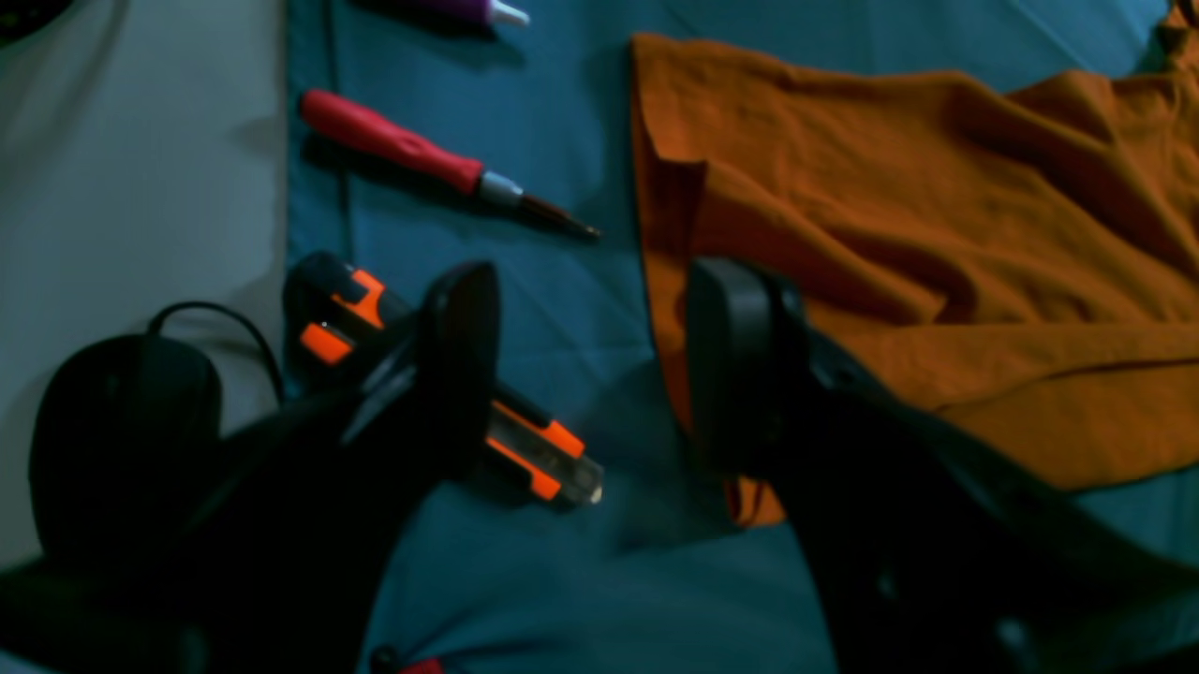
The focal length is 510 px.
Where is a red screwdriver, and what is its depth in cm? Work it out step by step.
Pixel: (347, 123)
Endpoints: (300, 103), (599, 231)
Apparent size = √((599 − 300)² + (231 − 103)²) = 325 px
True size ≈ 14.3 cm
Distance = focal length × true size / apparent size = 510 × 14.3 / 325 = 22.4 cm
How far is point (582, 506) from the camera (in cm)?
23.0
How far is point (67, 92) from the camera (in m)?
0.224
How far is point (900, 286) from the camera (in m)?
0.256
